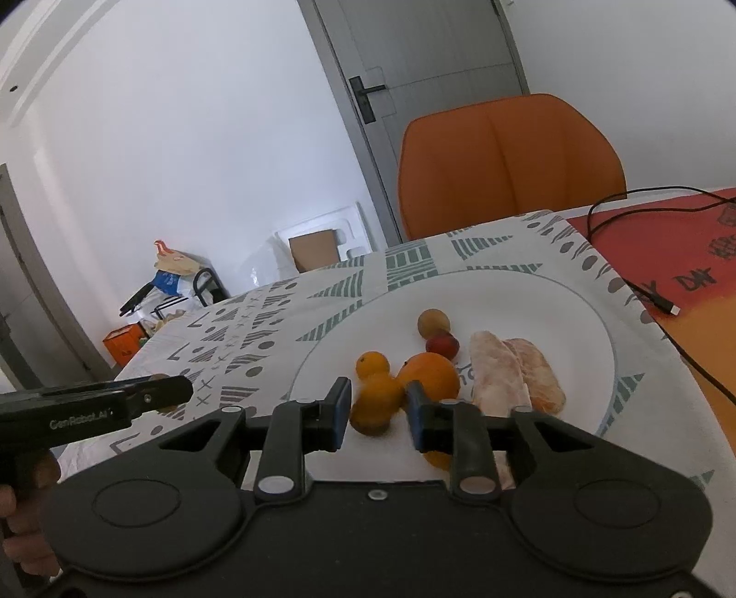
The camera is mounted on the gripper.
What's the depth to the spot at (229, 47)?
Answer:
About 122.8 cm.
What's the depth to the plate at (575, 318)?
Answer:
About 20.0 cm.
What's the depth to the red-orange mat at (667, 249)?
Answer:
About 27.1 cm.
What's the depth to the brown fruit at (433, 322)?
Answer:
About 26.4 cm.
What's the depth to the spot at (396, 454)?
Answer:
About 19.5 cm.
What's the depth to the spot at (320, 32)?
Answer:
About 119.3 cm.
